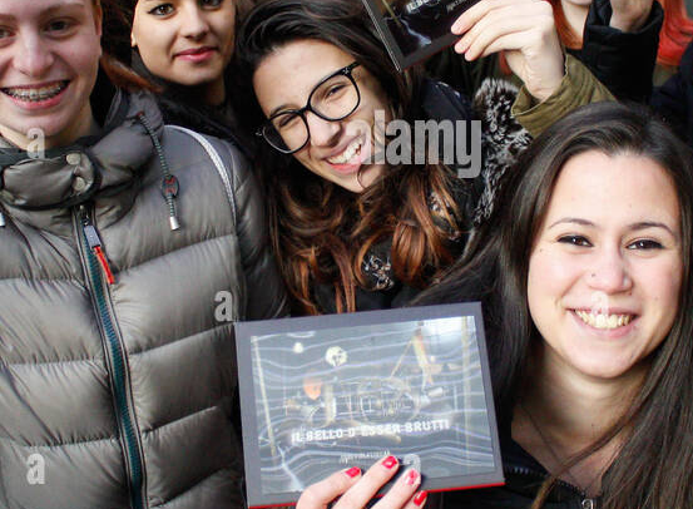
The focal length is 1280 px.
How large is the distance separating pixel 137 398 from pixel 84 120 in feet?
1.75

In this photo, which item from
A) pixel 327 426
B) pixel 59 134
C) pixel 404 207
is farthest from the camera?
pixel 404 207

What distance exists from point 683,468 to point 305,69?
1.40 meters

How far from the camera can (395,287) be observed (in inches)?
112

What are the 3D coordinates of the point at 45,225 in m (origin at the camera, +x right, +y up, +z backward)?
(-0.55, 0.05, -2.37)

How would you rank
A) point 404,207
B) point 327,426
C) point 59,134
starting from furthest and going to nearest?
point 404,207, point 59,134, point 327,426

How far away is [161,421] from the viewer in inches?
95.1

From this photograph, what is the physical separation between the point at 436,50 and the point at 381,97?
343 millimetres

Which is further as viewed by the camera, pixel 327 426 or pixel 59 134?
pixel 59 134

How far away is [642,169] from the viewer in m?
2.22

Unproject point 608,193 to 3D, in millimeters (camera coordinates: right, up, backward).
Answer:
(455, 105, -2203)

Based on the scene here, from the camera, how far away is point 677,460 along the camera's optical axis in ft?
6.94

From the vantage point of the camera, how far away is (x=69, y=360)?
2361mm

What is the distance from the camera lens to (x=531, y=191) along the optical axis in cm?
229

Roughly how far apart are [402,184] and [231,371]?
0.69m

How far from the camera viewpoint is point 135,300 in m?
2.39

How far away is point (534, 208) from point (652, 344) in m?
0.32

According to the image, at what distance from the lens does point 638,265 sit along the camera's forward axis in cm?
218

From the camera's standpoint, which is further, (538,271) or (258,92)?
(258,92)

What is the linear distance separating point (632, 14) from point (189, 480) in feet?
5.66

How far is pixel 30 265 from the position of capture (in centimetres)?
236

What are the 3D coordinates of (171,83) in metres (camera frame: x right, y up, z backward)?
(-0.46, 0.45, -3.38)

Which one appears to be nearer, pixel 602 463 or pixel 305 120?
pixel 602 463
